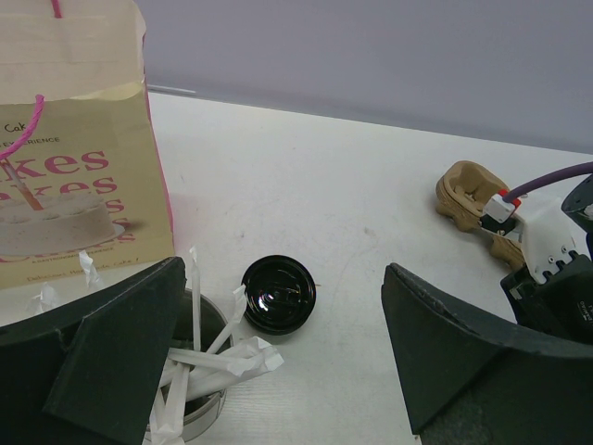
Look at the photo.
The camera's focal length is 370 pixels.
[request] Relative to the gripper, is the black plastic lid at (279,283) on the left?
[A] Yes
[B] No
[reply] A
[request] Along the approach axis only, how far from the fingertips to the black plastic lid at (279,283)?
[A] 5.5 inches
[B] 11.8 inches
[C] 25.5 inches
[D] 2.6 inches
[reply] A
